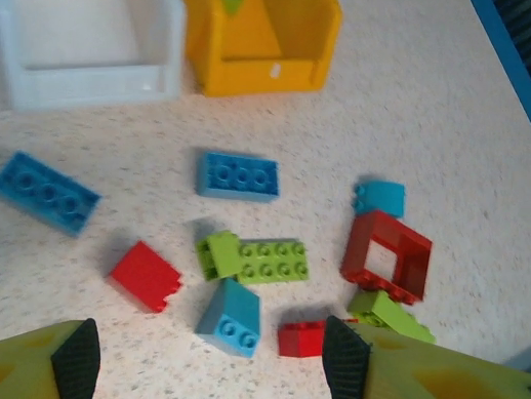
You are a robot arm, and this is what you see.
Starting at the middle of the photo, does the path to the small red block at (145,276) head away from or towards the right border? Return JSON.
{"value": "away from"}

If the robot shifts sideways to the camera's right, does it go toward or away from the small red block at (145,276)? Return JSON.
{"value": "away from"}

